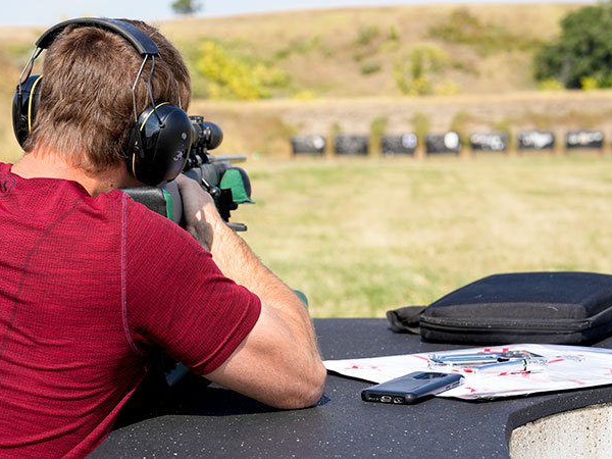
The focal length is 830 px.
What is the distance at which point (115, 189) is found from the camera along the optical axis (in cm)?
141

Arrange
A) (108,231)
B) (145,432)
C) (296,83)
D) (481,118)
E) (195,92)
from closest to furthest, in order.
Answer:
1. (108,231)
2. (145,432)
3. (481,118)
4. (195,92)
5. (296,83)

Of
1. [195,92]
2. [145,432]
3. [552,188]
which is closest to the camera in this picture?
[145,432]

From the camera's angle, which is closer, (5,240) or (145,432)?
(5,240)

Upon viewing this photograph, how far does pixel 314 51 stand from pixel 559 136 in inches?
1357

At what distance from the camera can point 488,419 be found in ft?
4.85

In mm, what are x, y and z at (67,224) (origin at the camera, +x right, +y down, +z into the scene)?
(-355, -7, 1217)

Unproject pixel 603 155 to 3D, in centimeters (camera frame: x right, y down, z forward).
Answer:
(885, -220, 2499)

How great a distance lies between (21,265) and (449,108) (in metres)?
29.6

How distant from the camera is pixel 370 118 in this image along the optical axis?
97.9ft

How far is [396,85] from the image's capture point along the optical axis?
47.3m

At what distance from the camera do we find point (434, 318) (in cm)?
213

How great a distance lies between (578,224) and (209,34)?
173ft

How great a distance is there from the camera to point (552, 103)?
3033 cm

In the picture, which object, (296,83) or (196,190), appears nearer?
(196,190)

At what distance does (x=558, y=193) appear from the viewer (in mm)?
13474

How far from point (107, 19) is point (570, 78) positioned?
52.1 m

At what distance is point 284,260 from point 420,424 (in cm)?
587

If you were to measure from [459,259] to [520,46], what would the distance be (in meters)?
57.1

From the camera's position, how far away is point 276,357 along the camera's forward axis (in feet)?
4.46

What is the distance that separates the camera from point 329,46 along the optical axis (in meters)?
61.5

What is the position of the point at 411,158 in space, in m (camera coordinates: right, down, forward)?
(3.24, -2.18, 25.56)

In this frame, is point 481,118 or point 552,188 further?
point 481,118
